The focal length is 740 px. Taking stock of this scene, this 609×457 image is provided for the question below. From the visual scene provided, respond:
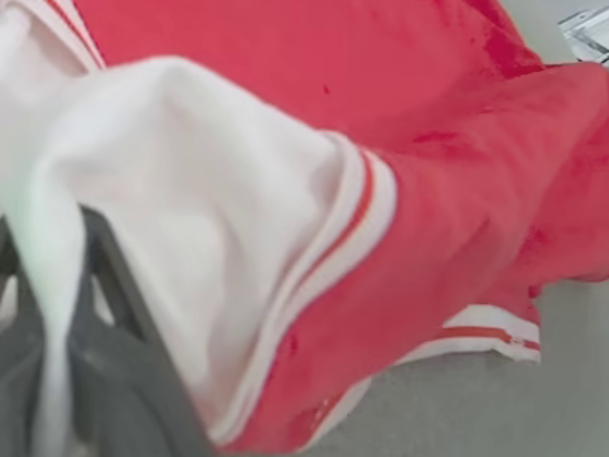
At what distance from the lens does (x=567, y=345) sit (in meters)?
0.361

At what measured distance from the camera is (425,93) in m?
0.304

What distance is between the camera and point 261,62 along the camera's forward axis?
230 mm

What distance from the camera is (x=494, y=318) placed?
0.299 m

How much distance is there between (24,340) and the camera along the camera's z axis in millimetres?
73

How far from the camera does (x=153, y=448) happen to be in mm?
67

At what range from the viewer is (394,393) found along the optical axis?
0.253 meters

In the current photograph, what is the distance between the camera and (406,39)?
1.011 ft

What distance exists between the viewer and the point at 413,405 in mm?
260
